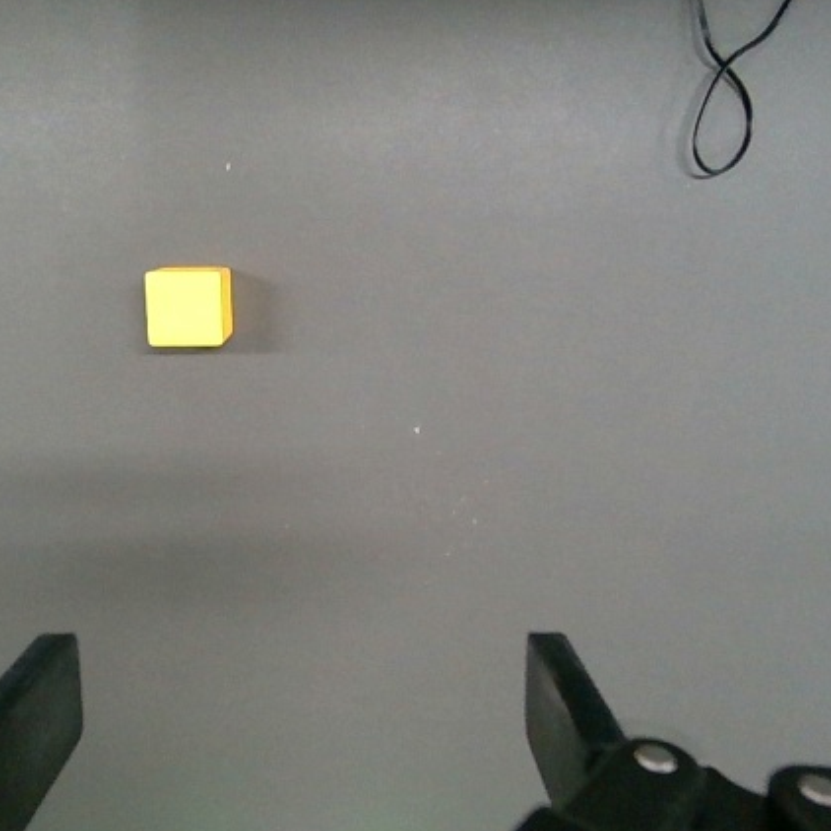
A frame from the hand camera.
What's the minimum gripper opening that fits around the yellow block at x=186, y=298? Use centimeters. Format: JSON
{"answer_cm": 6}
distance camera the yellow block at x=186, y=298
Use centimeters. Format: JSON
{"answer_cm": 51}
